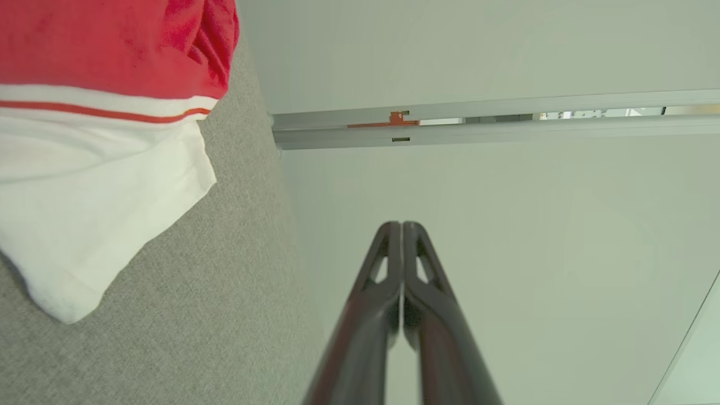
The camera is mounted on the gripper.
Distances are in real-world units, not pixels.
**How far do you reckon point column 347, row 200 is from point column 87, row 253?**
65.9cm

**How far do you reckon point column 377, row 49 is from point column 223, row 191?**
46.8cm

**How far do you reckon point column 479, row 31 is from point column 93, row 360?**
65.5cm

**Along the viewing direction, how far away is point column 223, row 191?**
28.3cm

**what is distance of point column 479, row 31 to the camera**
62.4cm

**Is point column 93, row 360 more remote from the camera than point column 347, row 200?**
no

